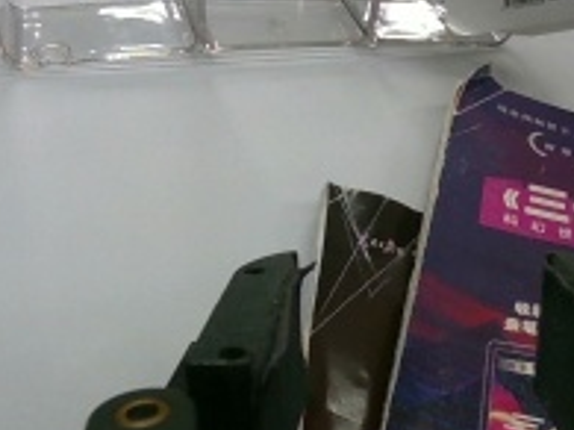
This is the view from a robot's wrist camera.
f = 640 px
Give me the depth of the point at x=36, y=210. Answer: 22.3 centimeters.
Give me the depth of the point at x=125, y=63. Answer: 29.0 centimeters.
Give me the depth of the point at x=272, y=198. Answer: 23.5 centimeters.
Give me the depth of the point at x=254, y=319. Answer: 8.0 centimeters.
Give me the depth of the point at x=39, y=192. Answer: 22.8 centimeters.
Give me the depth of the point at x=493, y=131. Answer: 23.4 centimeters.
